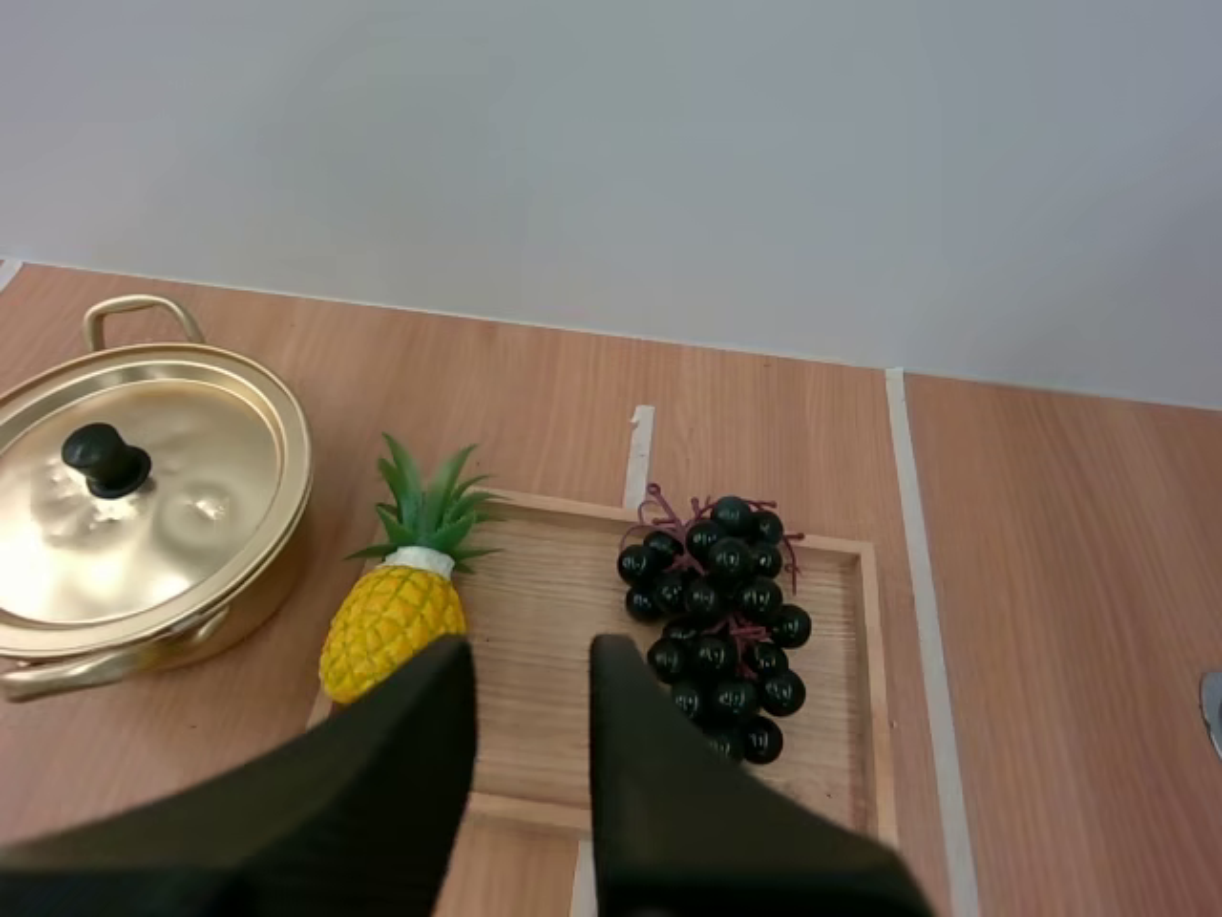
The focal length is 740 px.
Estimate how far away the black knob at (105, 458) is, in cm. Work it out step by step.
True span: about 2.2 cm
Endpoints: (86, 479), (123, 441)
Span in pixels = sqrt((123 - 86)^2 + (479 - 441)^2) = 53 px
Distance = focal length * true span / span in pixels = 740 * 2.2 / 53 = 30.7 cm
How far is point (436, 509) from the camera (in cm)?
35.5
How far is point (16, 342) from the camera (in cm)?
47.3
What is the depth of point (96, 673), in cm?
27.0
